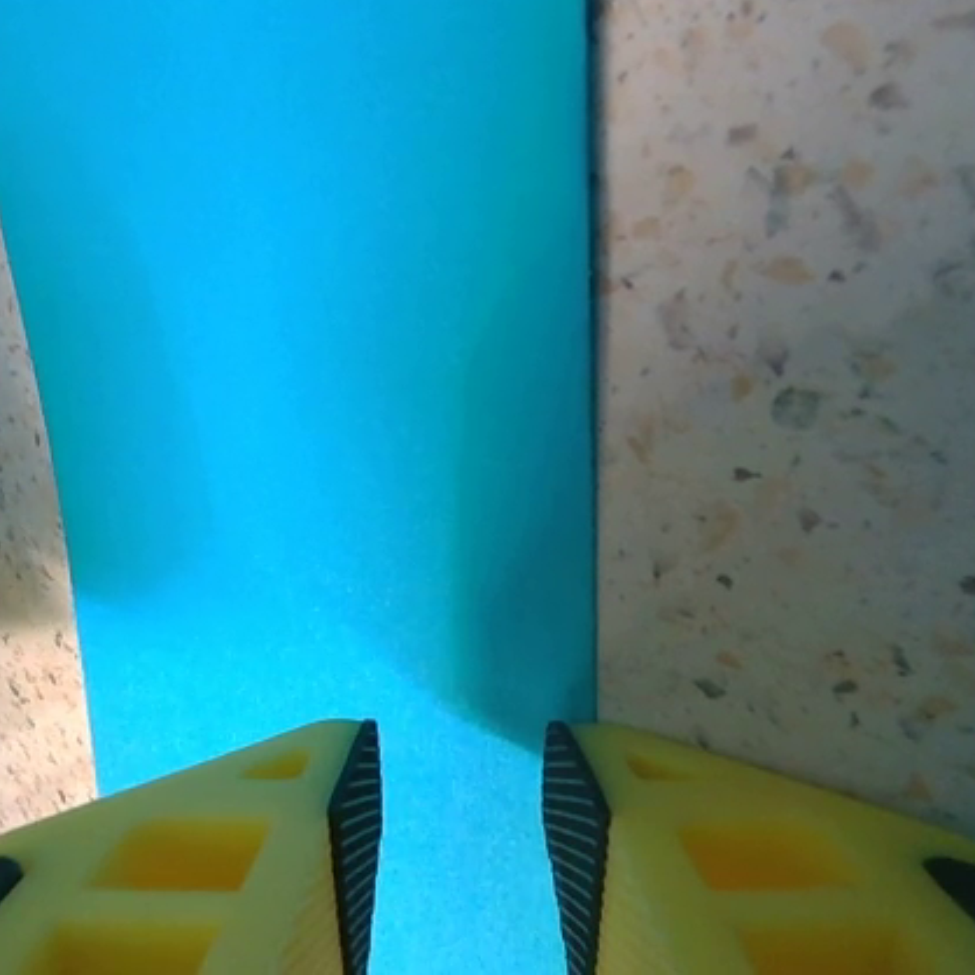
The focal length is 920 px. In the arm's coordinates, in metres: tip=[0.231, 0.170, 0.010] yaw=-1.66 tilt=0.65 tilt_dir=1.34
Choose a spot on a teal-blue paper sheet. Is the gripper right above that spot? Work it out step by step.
Teal-blue paper sheet: at (276, 87)
Spot straight below the gripper: (502, 730)
Gap right in the image ≈ -0.027 m
Gap up in the image ≈ 0.065 m
Image right, in the arm's axes = (cos(yaw), sin(yaw)) = (cos(-1.66), sin(-1.66)) = (-0.089, -0.996)
Image up, in the arm's axes = (-sin(yaw), cos(yaw)) = (0.996, -0.089)
Move = gap right · image right + gap up · image up = -0.027 · (-0.089, -0.996) + 0.065 · (0.996, -0.089) = (0.067, 0.021) m
Goal = tip + move = (0.231, 0.170) + (0.067, 0.021) = (0.298, 0.191) m
Distance to move = √(0.067² + 0.021²) = 0.070 m
Lined up (within 0.02 m)? 0.070 ≥ 0.02, so no
